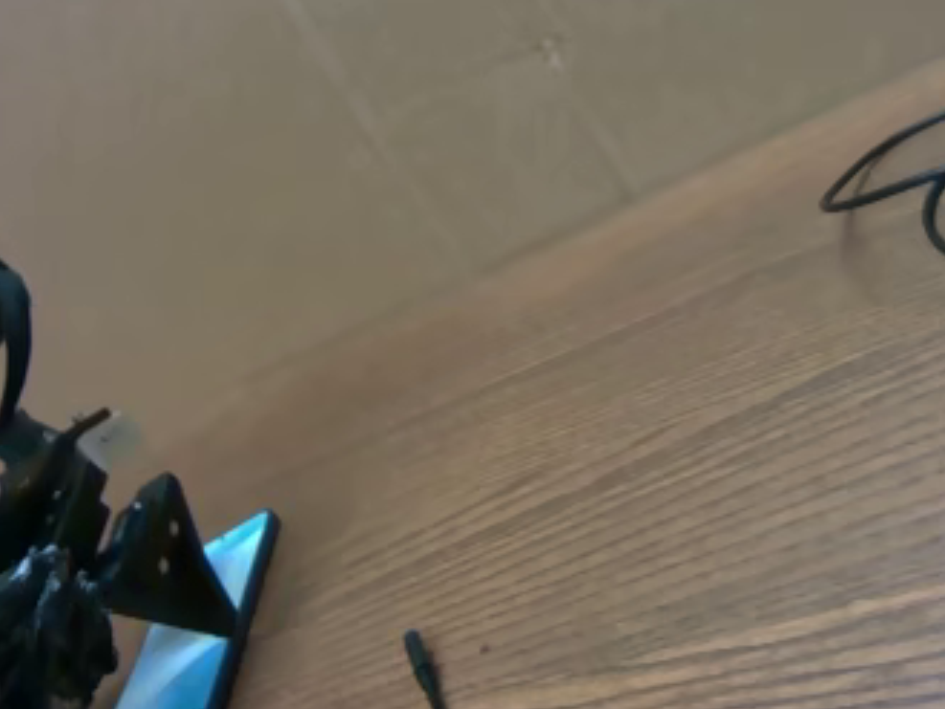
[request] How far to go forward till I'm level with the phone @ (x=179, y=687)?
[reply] 0.253 meters
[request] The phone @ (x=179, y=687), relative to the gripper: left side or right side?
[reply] left
